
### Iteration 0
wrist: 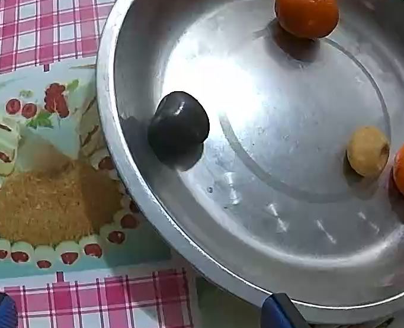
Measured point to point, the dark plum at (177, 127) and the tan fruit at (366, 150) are 10 cm apart.
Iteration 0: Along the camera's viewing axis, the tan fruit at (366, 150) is 18 cm out.

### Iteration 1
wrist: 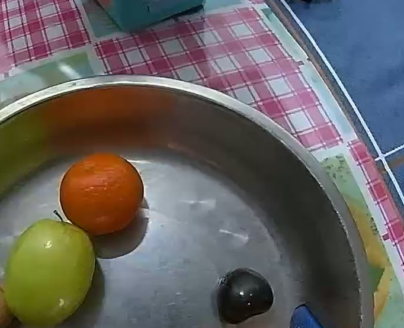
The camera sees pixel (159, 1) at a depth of 22 cm.
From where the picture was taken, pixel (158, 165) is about 20 cm away.
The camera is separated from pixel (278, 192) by 18 cm.

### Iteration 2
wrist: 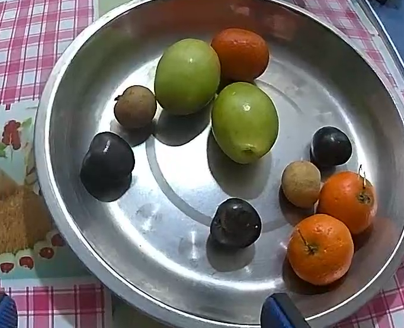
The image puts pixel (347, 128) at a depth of 25 cm.
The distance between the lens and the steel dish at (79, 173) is 20 cm.
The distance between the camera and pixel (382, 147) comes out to 23 cm.
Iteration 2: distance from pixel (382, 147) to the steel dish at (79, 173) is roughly 20 cm
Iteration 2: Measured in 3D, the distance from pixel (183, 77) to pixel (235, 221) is 9 cm.
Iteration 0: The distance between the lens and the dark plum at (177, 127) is 17 cm.
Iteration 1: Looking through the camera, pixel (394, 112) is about 24 cm away.
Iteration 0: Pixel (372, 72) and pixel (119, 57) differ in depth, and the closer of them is pixel (119, 57).
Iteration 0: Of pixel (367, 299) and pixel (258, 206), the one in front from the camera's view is pixel (367, 299).
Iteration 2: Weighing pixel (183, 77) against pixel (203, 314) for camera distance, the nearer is pixel (203, 314).
